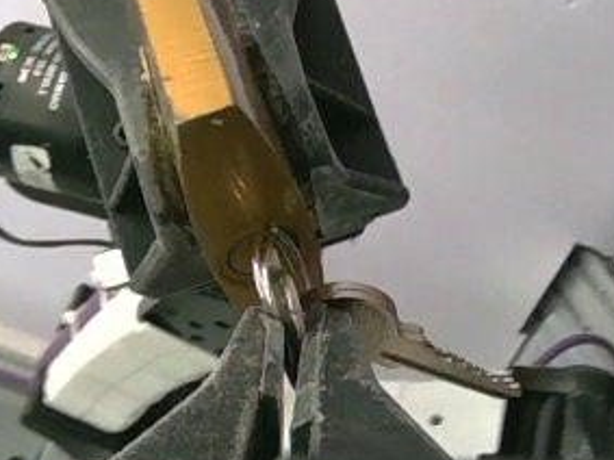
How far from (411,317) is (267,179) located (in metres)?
0.689

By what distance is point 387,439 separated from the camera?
90mm

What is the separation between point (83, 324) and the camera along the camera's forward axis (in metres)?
0.534

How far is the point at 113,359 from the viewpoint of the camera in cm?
47.8

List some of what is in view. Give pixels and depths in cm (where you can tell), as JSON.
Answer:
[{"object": "thin silvery key", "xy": [437, 356]}, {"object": "padlock", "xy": [192, 90], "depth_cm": 13.0}, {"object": "key ring", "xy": [278, 270]}]

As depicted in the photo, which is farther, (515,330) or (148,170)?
(515,330)

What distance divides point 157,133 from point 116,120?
0.069 metres

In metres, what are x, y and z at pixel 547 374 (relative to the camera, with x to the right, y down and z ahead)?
(0.128, 0.076, 0.493)

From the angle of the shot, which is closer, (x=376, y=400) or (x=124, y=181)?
(x=376, y=400)

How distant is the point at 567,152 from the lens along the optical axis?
0.767m

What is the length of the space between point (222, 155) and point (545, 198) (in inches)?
26.86

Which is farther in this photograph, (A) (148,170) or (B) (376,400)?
(A) (148,170)

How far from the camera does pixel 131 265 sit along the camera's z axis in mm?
228

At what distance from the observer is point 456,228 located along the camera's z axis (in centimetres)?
78.9

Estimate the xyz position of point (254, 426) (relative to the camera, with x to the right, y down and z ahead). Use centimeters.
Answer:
(-0.5, 2.0, 9.4)

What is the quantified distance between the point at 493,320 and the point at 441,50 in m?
0.246

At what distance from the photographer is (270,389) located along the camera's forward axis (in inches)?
4.19

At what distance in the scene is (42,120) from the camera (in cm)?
31.4
